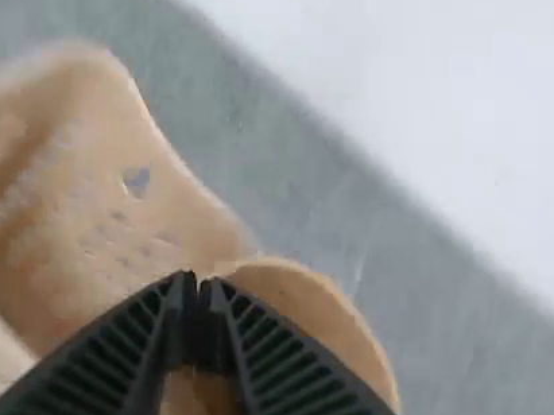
### Tell me the distance from the viewpoint to point 409,31. [cm] Digits only.
41.0

### How far is point 537,404 from me, looking through this camera? [cm] Digits only.
51.8

### Could you estimate how far point 525,163 is from the camera? [cm] Digits only.
47.0

### Can you tell how far point 472,179 is from the camera? [cm] Digits only.
49.5

